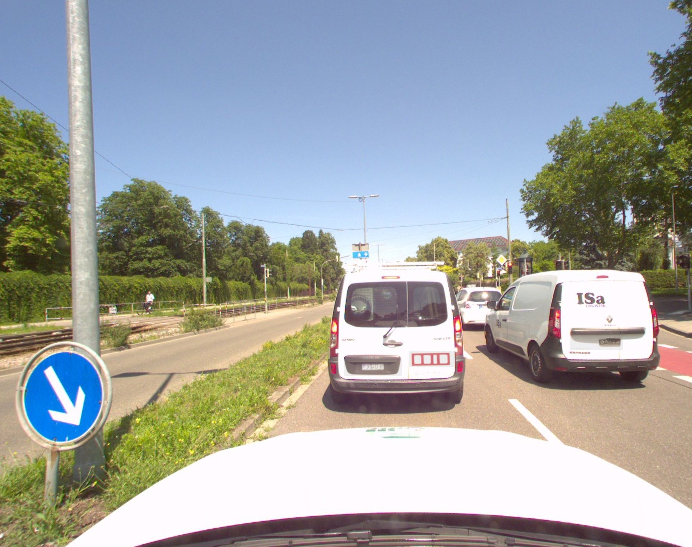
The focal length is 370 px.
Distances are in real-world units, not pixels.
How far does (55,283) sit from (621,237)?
46211 millimetres

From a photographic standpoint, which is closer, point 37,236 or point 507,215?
point 37,236

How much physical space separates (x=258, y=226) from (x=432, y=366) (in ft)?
223

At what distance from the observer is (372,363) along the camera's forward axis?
14.2 feet

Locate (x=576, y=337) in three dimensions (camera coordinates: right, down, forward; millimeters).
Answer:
(3387, 927, 5039)

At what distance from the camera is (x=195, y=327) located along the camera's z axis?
1524cm

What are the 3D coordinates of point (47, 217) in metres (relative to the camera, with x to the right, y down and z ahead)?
(-19.17, -3.54, 26.98)

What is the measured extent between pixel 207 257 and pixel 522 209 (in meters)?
36.8

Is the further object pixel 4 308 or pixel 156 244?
pixel 156 244

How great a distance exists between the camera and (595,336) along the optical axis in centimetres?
497

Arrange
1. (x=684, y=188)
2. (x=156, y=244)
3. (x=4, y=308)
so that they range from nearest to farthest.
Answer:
(x=4, y=308)
(x=684, y=188)
(x=156, y=244)

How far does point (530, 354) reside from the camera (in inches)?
230

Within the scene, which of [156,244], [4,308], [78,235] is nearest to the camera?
[4,308]

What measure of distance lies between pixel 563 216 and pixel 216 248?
130ft

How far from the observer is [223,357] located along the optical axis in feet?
30.1

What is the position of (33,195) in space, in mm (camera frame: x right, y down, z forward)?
(-18911, -4660, 25543)

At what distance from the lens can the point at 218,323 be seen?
56.5ft

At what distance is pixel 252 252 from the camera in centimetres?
6860

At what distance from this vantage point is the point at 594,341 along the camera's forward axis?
499cm

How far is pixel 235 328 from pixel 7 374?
8689 mm

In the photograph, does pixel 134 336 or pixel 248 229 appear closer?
pixel 134 336

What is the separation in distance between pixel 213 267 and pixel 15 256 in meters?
23.8

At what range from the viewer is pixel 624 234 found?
3485 centimetres
